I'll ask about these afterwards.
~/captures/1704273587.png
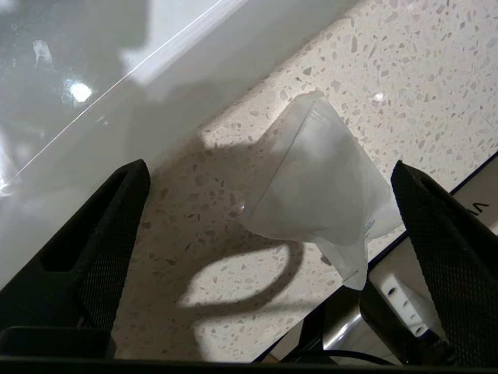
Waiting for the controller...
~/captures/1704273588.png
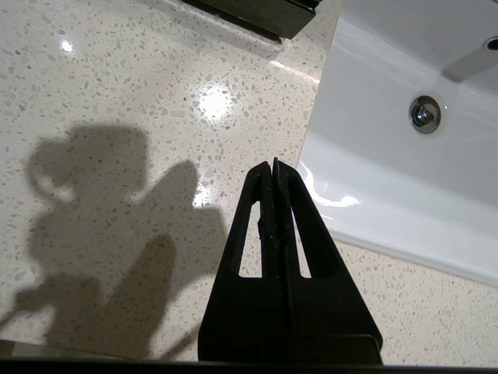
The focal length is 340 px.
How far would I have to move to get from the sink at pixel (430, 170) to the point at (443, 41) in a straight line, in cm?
~18.0cm
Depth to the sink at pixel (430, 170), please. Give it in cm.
~51.0cm
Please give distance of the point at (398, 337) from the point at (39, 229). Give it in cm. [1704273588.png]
~31.9cm
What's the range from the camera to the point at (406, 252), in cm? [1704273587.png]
~33.4cm
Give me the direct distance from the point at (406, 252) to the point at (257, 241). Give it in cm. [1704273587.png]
~22.9cm
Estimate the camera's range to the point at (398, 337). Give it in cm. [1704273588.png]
~31.5cm
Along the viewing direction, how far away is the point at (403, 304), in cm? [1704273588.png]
~31.7cm
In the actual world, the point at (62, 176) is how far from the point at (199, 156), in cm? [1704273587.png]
~13.3cm
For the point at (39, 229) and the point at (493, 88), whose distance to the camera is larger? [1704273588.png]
the point at (493, 88)
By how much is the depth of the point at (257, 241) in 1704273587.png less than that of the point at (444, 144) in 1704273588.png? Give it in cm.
35.3cm
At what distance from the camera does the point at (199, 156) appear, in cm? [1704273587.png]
~13.8cm
